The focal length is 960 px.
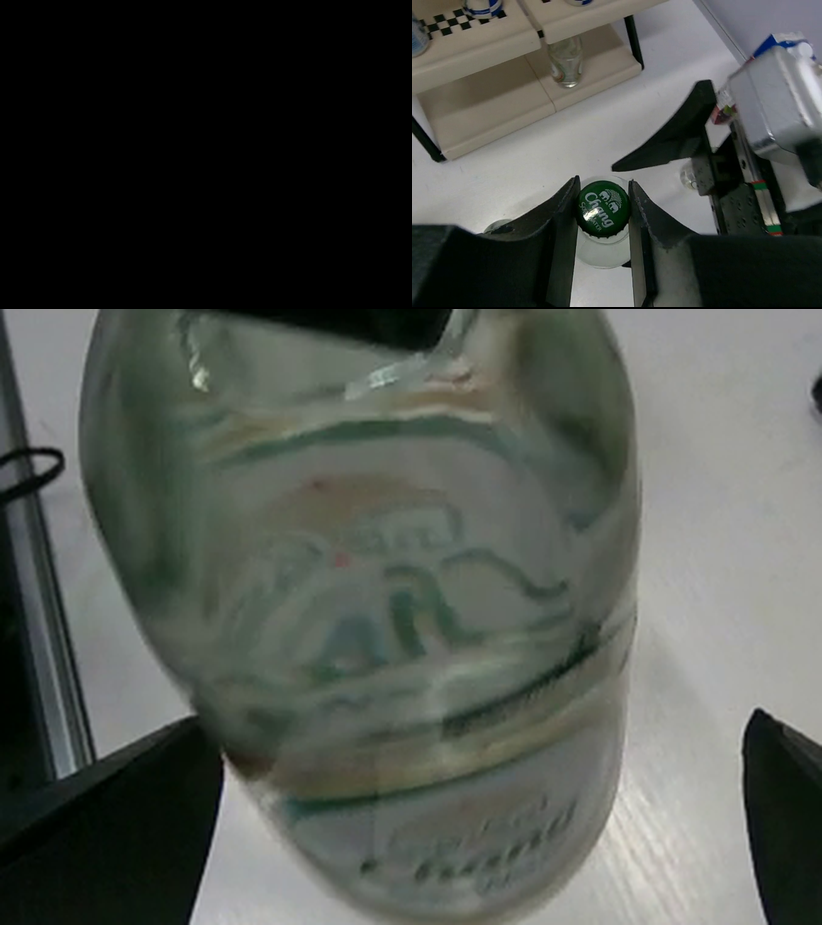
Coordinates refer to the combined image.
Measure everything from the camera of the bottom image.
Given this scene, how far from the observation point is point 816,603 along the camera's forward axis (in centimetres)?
44.4

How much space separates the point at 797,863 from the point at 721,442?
41.8 cm

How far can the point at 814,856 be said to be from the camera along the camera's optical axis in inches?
4.23

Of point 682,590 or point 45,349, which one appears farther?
point 45,349

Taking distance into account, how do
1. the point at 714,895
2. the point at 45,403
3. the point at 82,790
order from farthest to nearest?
the point at 45,403
the point at 714,895
the point at 82,790

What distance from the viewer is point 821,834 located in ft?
0.342

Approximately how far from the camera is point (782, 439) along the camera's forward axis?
0.490 m

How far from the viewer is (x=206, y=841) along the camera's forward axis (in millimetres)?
147

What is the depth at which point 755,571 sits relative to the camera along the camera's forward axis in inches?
18.02

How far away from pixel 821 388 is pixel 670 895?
0.274 m

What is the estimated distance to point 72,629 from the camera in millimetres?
514

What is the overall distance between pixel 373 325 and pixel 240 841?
396mm

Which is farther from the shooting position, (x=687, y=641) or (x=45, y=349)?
(x=45, y=349)

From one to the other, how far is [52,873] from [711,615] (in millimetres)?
396

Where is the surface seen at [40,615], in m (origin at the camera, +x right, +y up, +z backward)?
(-0.190, 0.001, -0.513)

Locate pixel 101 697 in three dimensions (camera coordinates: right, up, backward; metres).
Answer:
(-0.153, -0.040, -0.491)

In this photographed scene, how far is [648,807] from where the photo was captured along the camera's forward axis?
1.359ft
